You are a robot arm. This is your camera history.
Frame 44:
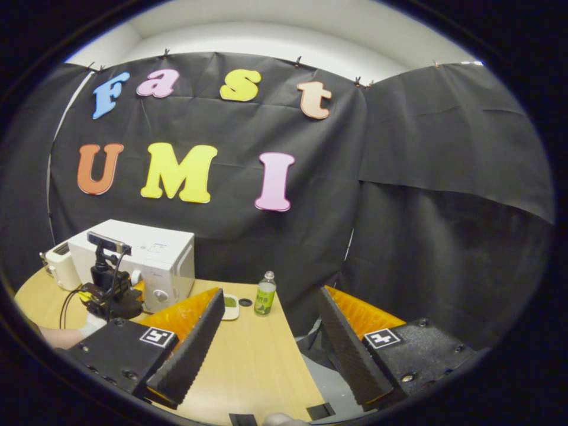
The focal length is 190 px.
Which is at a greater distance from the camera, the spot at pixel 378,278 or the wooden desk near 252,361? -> spot at pixel 378,278
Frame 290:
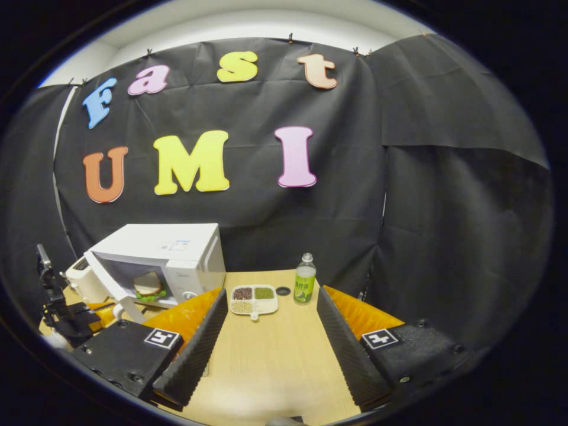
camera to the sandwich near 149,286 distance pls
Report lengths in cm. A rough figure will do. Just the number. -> 48
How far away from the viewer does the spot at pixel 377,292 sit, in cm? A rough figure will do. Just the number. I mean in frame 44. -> 74
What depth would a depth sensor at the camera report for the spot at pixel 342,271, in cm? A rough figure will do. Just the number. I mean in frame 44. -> 99
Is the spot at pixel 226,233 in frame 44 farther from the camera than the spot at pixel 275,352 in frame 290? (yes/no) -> Yes
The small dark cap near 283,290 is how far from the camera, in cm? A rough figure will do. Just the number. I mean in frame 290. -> 64
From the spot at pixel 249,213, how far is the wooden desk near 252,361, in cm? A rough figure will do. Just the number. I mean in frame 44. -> 69
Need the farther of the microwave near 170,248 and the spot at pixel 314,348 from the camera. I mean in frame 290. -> microwave near 170,248
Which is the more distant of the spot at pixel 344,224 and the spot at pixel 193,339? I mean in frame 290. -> spot at pixel 344,224
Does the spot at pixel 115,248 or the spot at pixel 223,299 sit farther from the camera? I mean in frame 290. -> spot at pixel 115,248
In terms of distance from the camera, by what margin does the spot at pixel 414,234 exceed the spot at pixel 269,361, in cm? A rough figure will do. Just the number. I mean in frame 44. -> 27
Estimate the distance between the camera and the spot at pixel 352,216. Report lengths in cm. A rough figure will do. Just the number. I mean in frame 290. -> 88
